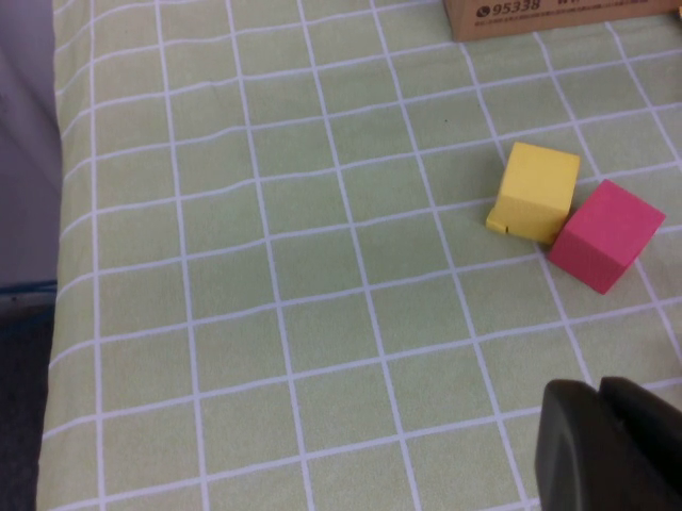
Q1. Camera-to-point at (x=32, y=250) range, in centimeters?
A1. 104.0cm

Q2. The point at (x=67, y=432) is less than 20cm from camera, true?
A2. No

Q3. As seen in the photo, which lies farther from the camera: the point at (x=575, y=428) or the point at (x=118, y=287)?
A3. The point at (x=118, y=287)

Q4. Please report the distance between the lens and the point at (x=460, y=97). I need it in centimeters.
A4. 41.2cm

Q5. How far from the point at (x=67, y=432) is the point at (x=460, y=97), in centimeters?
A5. 30.1cm

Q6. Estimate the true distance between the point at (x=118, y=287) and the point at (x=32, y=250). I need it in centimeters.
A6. 77.0cm

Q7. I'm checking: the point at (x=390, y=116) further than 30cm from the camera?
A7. Yes

